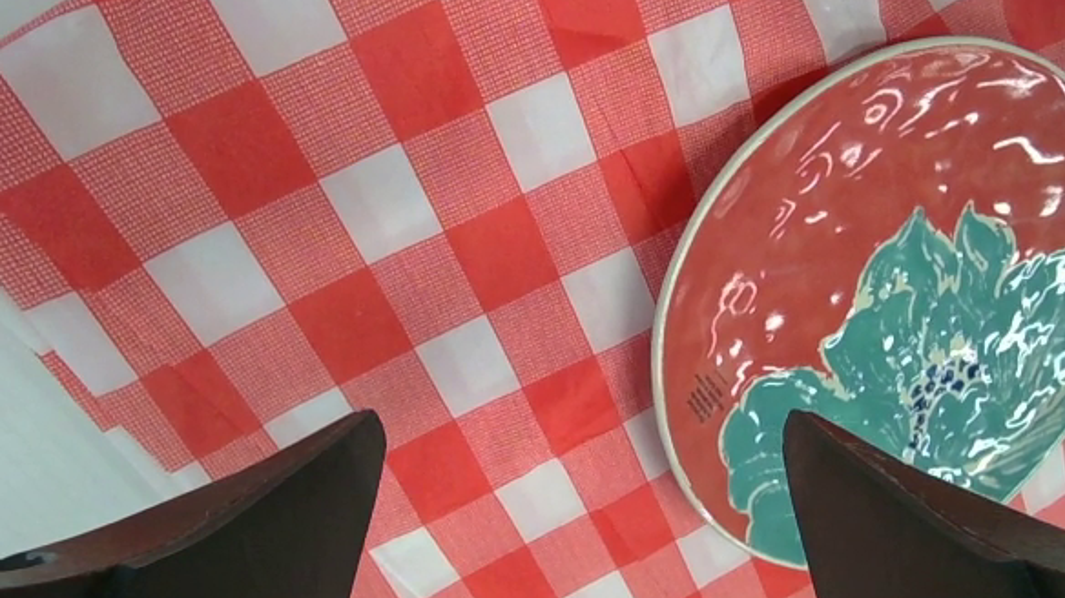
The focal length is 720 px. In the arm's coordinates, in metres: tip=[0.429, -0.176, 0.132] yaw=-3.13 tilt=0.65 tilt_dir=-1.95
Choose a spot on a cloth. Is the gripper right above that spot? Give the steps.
Cloth: pixel (378, 152)
Going straight down, the gripper lands at: (497, 306)
Offset right in the image ≈ -0.036 m
Offset up in the image ≈ 0.053 m
Image right, in the arm's axes = (cos(yaw), sin(yaw)) = (cos(-3.13), sin(-3.13)) = (-1.000, -0.012)
Image up, in the arm's axes = (-sin(yaw), cos(yaw)) = (0.012, -1.000)
Move = offset right × image right + offset up × image up = -0.036 × (-1.000, -0.012) + 0.053 × (0.012, -1.000) = (0.037, -0.053) m
Target = tip + move = (0.429, -0.176) + (0.037, -0.053) = (0.466, -0.229) m
Distance to move = √(0.037² + (-0.053)²) = 0.065 m
Lined up (within 0.02 m)? 0.065 ≥ 0.02, so no
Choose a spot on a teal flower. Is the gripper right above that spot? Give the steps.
Teal flower: pixel (967, 356)
Going straight down, the gripper lands at: (497, 306)
Offset right in the image ≈ 0.205 m
Offset up in the image ≈ -0.036 m
Image right, in the arm's axes = (cos(yaw), sin(yaw)) = (cos(-3.13), sin(-3.13)) = (-1.000, -0.012)
Image up, in the arm's axes = (-sin(yaw), cos(yaw)) = (0.012, -1.000)
Move = offset right × image right + offset up × image up = 0.205 × (-1.000, -0.012) + (-0.036) × (0.012, -1.000) = (-0.205, 0.034) m
Target = tip + move = (0.429, -0.176) + (-0.205, 0.034) = (0.224, -0.142) m
Distance to move = √((-0.205)² + 0.034²) = 0.208 m
Lined up (within 0.02 m)? 0.208 ≥ 0.02, so no
